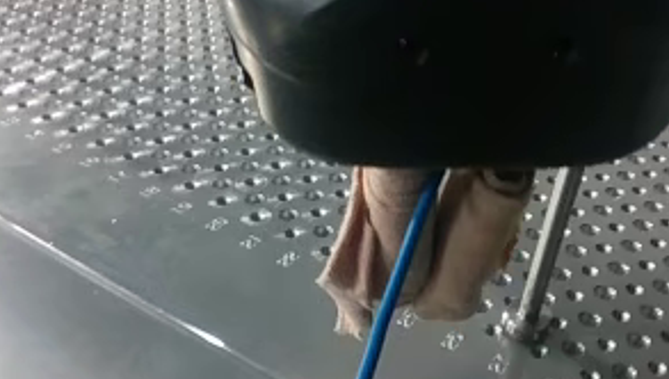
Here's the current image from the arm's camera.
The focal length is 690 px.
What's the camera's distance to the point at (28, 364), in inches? 9.7 inches
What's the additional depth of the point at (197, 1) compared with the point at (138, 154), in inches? 6.9 inches
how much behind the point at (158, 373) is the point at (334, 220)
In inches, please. 3.0 inches
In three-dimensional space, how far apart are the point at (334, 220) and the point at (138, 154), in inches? 4.3 inches
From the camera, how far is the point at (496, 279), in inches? 11.4 inches
